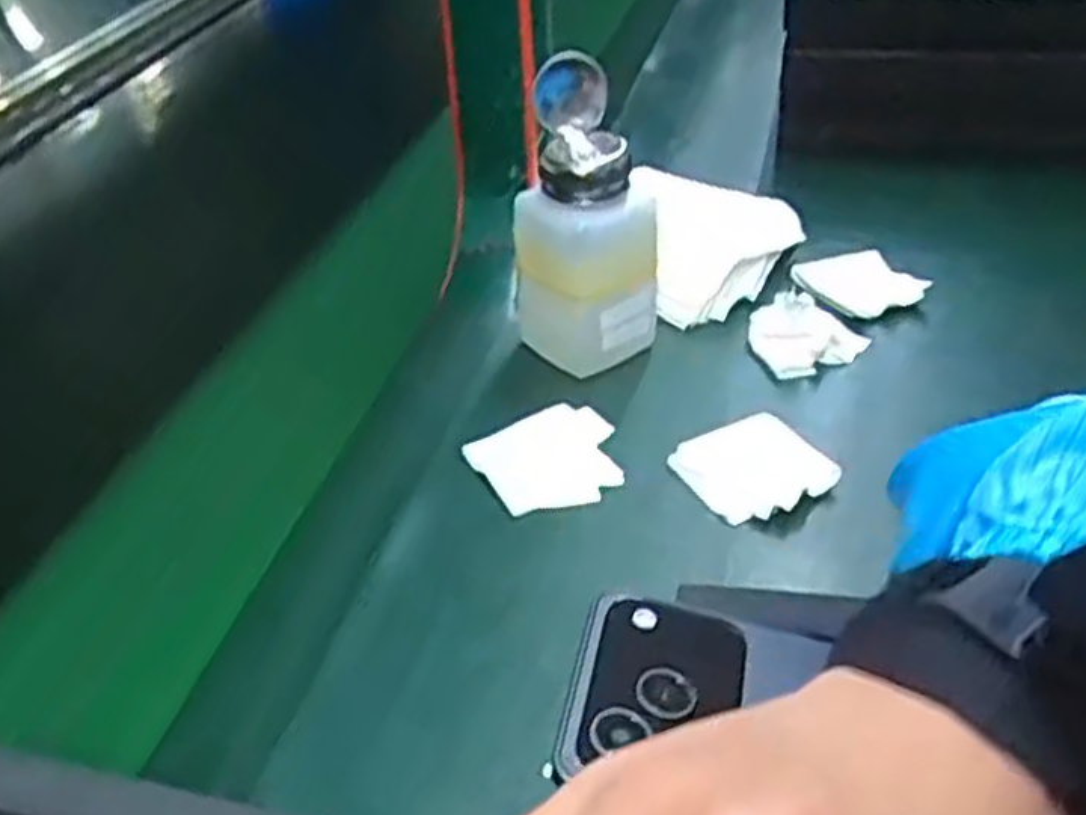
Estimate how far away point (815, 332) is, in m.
0.500
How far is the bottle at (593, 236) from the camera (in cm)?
49.4
